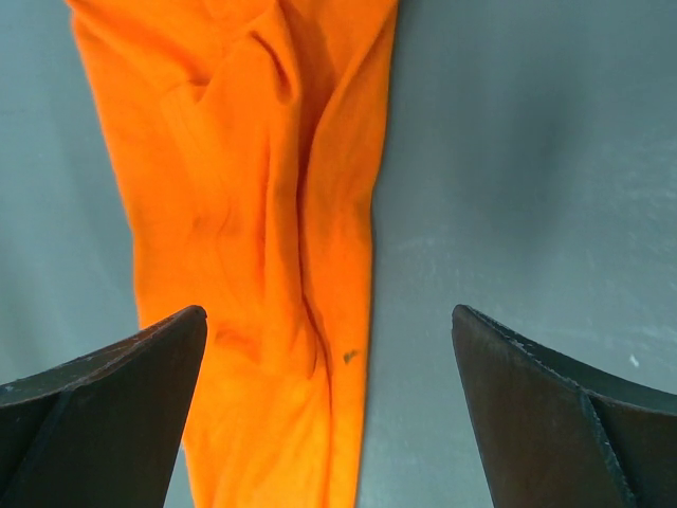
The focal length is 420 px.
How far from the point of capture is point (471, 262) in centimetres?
18.7

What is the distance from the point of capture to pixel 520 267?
0.585 feet

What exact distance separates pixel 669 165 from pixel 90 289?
1.218ft

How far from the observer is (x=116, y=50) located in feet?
0.677

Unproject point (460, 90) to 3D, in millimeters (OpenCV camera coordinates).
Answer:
(49, -67, 165)

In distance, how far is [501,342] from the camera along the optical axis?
0.108 meters

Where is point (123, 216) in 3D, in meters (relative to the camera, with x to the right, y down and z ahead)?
(-0.148, -0.028, 0.282)

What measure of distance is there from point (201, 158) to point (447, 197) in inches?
4.72

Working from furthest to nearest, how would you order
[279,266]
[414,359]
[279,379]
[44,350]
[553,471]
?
[44,350], [279,379], [414,359], [279,266], [553,471]

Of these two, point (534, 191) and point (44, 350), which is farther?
point (44, 350)

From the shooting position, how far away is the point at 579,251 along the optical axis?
166 millimetres

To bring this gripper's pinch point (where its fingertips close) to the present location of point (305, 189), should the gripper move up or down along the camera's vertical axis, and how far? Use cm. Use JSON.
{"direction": "up", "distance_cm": 5.1}

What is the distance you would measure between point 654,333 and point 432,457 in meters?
0.132

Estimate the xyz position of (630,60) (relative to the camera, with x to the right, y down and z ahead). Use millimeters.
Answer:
(99, -67, 139)

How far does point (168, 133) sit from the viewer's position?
0.211m

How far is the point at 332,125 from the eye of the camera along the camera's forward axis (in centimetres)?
17.5

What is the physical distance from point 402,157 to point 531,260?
7.1 cm

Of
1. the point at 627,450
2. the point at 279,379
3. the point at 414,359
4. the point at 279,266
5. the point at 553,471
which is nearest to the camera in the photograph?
the point at 627,450

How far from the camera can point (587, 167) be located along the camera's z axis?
0.509ft

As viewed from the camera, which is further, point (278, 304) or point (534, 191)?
point (278, 304)

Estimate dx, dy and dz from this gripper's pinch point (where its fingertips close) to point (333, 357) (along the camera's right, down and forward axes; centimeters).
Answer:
(0.1, 3.5, 8.0)

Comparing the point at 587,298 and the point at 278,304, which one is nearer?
the point at 587,298

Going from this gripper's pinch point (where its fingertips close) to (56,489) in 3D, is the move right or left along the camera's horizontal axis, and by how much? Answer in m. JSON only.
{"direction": "left", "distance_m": 0.044}

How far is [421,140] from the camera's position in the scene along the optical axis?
0.178 m

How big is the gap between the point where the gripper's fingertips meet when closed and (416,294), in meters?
0.070

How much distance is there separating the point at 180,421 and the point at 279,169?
10.4 centimetres

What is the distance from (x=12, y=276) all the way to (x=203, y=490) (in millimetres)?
263
